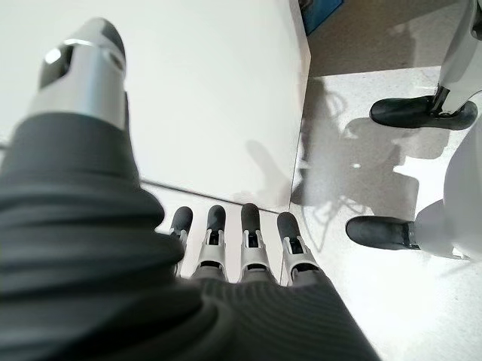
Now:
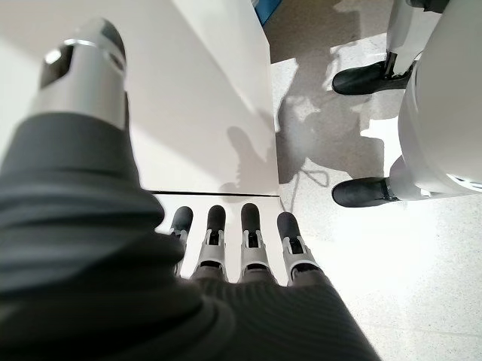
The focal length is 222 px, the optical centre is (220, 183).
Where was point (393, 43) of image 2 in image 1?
[447, 77]
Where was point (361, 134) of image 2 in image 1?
[394, 169]
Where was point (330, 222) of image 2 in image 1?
[337, 256]
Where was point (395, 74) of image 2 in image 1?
[443, 111]
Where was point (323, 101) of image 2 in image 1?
[356, 126]
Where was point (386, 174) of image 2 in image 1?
[412, 218]
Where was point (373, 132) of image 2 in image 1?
[408, 170]
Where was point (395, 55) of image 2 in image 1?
[447, 91]
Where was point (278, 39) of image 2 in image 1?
[321, 53]
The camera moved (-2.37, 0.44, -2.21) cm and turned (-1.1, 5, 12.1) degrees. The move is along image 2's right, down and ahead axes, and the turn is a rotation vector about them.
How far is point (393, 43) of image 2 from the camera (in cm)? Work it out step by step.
Match in image 1: (447, 77)
Lens distortion: too large to triangulate
Depth by eye ≈ 37.0 cm
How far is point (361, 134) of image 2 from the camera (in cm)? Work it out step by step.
Match in image 1: (394, 169)
Lens distortion: small
Corrected for the turn = (394, 169) rotated by (1.1, -5, -12.1) degrees = (359, 134)
Parallax in x = 359 - 361 = -2 px, too small to triangulate
Depth by eye ≈ 56.3 cm
